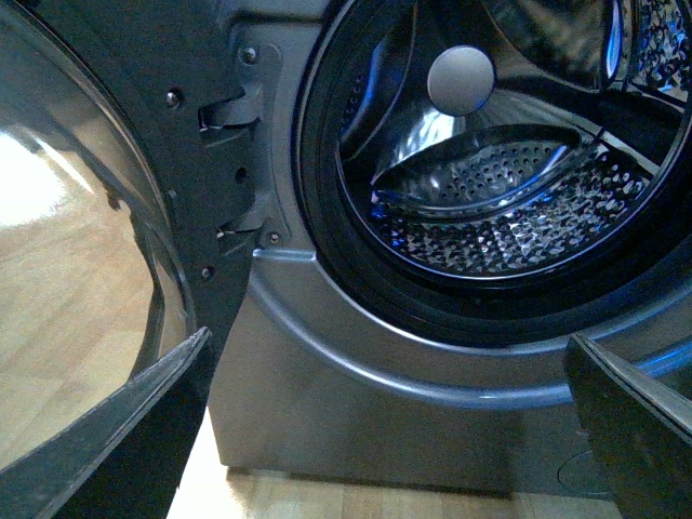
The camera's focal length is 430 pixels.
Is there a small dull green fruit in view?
Nope.
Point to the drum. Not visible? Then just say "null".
(508, 204)
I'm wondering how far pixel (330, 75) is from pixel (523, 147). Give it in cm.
Estimated: 57.0 centimetres.
